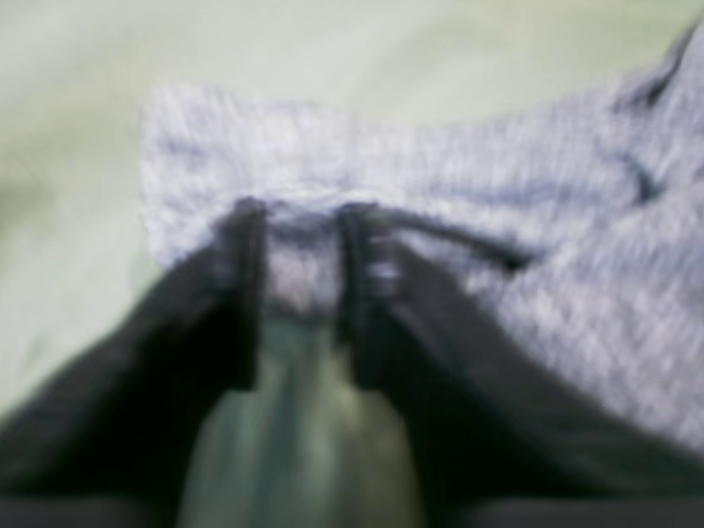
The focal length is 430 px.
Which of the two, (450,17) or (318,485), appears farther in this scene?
(450,17)

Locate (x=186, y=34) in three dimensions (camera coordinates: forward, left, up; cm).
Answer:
(16.3, 6.5, 9.0)

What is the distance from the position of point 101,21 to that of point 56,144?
0.06 m

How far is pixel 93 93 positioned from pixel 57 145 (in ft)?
0.08

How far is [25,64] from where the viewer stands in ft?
0.49

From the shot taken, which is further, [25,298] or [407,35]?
[407,35]

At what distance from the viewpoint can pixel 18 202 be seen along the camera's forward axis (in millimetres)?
132

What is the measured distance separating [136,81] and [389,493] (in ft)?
0.53

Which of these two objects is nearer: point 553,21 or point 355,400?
point 355,400

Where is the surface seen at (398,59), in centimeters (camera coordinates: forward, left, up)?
(17.0, -1.7, 7.9)

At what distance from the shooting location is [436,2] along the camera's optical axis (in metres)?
0.18

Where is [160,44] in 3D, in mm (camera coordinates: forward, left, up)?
(160, 74, 85)

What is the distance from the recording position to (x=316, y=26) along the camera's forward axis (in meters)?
0.17

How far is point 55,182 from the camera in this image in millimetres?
136

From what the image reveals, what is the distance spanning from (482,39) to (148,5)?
13.5 centimetres

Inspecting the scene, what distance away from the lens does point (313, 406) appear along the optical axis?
123 mm

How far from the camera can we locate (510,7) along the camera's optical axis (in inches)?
7.28

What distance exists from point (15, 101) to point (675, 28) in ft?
0.86

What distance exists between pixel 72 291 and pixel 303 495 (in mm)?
91

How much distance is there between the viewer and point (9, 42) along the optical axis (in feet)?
0.50

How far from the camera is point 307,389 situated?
124mm
